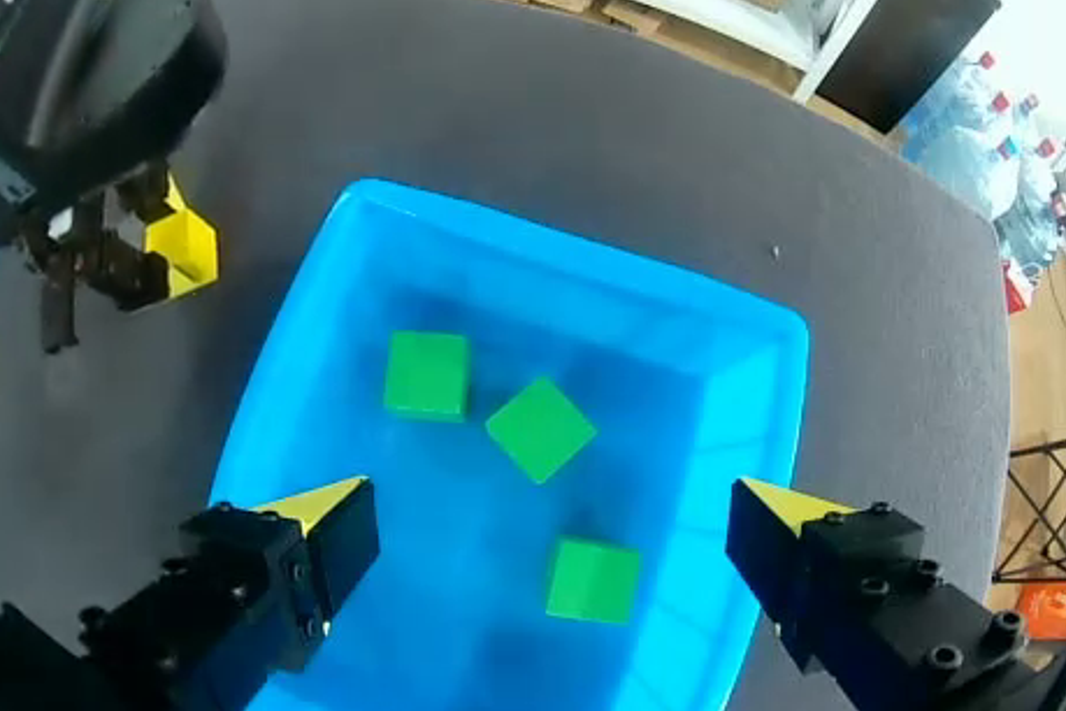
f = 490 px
grip width for the green cube at x=542, y=428:
29 millimeters.
